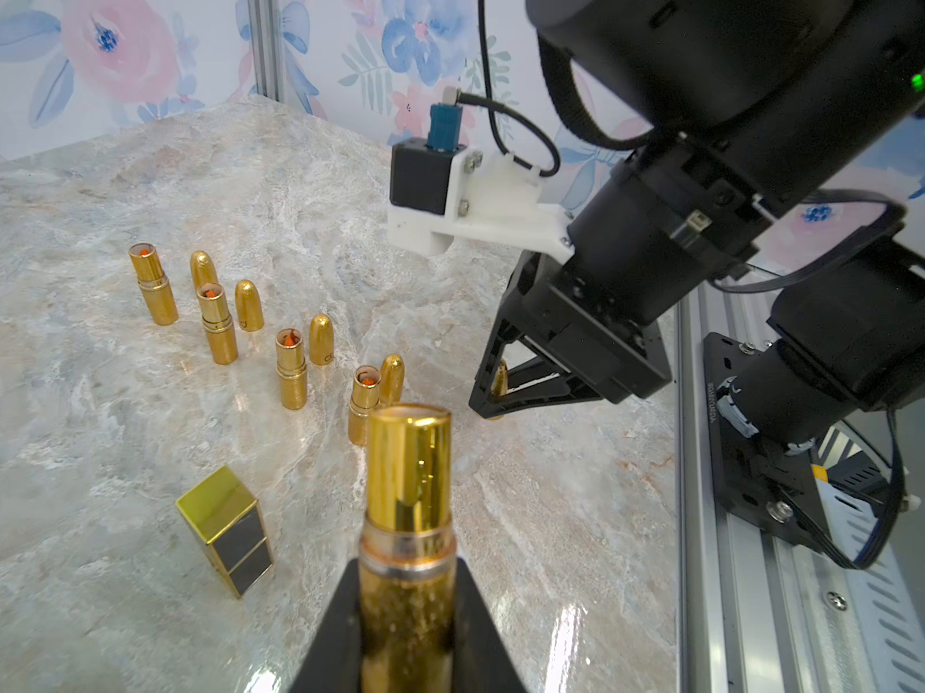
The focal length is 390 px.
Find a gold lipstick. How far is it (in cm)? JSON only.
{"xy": [413, 665], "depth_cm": 6.2}
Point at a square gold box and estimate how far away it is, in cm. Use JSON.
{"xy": [220, 511], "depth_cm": 15.3}
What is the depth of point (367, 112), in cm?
65.0
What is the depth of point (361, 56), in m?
0.603
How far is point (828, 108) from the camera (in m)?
0.114
